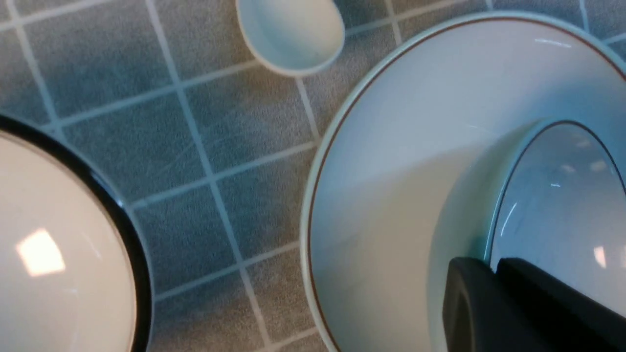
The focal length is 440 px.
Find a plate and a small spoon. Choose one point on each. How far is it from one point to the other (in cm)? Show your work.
Plate: at (401, 147), depth ≈ 18.2 cm
Small spoon: at (293, 34), depth ≈ 16.5 cm
Offset in the image plane ≈ 6.0 cm
Depth offset = 18.2 - 16.5 = 1.7 cm
Distance = √(offset in the image plane² + depth offset²) = √(6.0² + 1.7²) = 6.2 cm
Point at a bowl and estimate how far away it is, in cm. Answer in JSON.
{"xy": [562, 205], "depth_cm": 19.7}
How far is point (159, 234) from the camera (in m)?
0.18
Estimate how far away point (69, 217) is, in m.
0.13
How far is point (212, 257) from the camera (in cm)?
18.2
